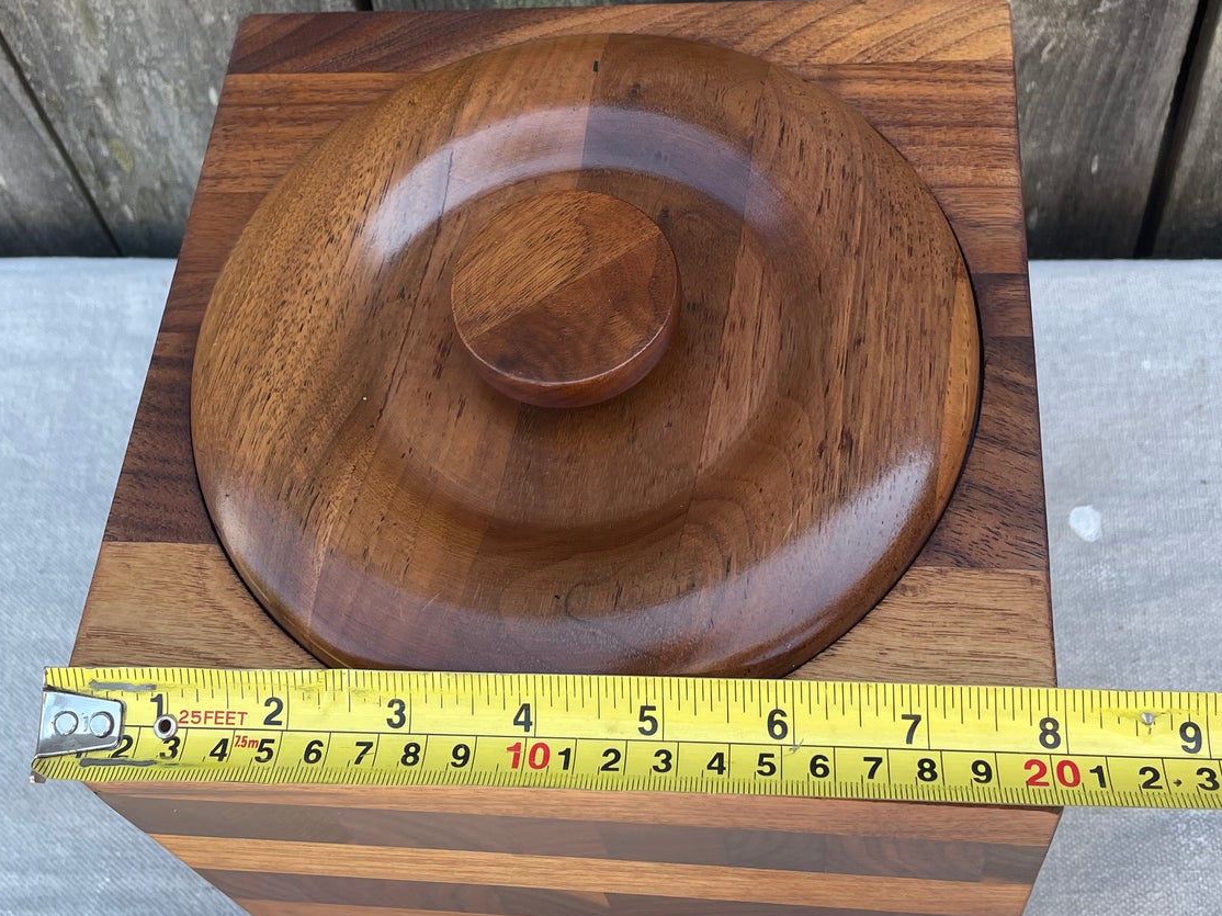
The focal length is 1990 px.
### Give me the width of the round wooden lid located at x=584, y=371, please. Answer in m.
0.180 m

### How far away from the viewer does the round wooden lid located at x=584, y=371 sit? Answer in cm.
44.0 cm

